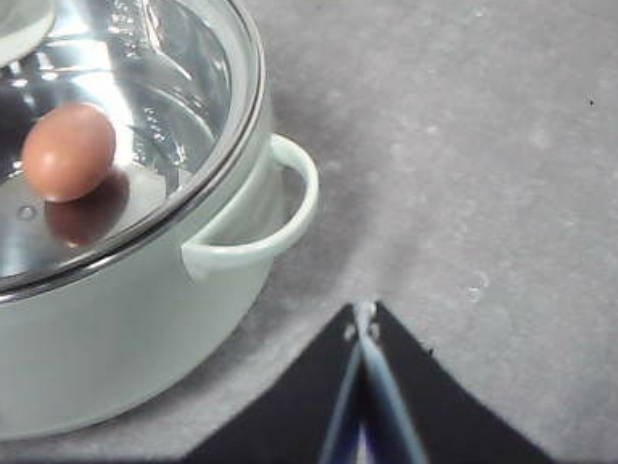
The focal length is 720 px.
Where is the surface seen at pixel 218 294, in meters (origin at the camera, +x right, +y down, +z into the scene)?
(-0.041, 0.028, 0.335)

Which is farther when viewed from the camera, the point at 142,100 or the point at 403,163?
the point at 403,163

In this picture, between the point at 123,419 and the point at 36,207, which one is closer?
the point at 123,419

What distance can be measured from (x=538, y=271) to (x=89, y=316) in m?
0.260

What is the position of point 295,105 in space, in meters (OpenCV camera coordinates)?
(-0.010, -0.089, 0.508)

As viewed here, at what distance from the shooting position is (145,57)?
0.408 m

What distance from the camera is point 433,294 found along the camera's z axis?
419 millimetres

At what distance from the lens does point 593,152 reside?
18.92 inches

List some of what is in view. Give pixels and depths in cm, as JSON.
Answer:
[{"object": "pot", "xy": [79, 347], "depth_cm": 30.1}, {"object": "lid", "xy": [47, 105], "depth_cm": 41.9}, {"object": "reddish-brown egg", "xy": [70, 153], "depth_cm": 37.3}]

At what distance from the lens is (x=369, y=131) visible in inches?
19.42

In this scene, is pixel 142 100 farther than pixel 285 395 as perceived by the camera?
Yes

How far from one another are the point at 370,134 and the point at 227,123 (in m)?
0.188

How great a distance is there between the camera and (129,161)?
0.434 metres

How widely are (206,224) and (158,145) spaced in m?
0.147

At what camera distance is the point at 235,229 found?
313 mm

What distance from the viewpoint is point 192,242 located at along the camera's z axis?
29.7cm

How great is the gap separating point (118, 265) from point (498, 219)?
0.256 metres

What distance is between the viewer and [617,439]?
14.54 inches
